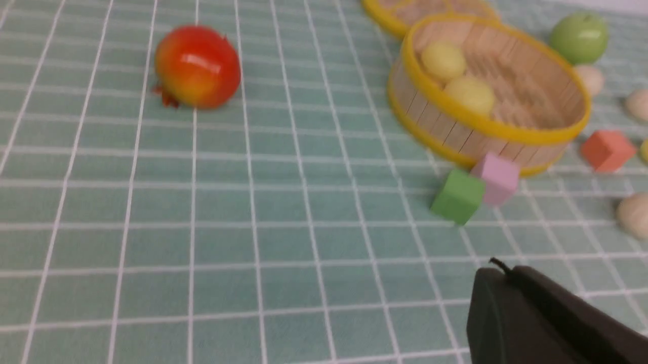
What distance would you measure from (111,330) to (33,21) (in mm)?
356

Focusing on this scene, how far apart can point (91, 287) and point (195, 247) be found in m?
0.073

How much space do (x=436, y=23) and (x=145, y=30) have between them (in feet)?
1.098

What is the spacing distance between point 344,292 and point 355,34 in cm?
37.8

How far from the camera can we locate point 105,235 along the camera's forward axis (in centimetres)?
33.5

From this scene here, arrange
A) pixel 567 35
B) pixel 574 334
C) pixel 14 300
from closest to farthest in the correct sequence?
pixel 574 334 → pixel 14 300 → pixel 567 35

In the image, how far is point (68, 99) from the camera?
16.22 inches

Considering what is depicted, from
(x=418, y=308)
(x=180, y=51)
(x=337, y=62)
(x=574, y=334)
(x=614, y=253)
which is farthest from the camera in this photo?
(x=337, y=62)

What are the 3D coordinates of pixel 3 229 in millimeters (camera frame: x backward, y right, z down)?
(-320, -226, 29)

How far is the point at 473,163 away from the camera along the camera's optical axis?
0.463m

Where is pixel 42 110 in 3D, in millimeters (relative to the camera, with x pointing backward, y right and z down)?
(-397, -245, -66)

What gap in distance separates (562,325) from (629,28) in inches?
36.80

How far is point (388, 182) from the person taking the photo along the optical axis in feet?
1.426

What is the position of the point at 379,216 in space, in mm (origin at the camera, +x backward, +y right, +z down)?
(-405, 47, 26)

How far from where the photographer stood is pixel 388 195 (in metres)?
0.423

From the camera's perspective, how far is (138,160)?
386 millimetres

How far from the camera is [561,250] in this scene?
1.404 ft

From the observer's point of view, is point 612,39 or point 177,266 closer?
point 177,266

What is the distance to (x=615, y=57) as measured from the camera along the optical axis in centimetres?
72.7

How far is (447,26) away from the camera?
0.564m

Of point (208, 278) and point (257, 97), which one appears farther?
point (257, 97)

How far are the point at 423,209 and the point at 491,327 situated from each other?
0.334 metres
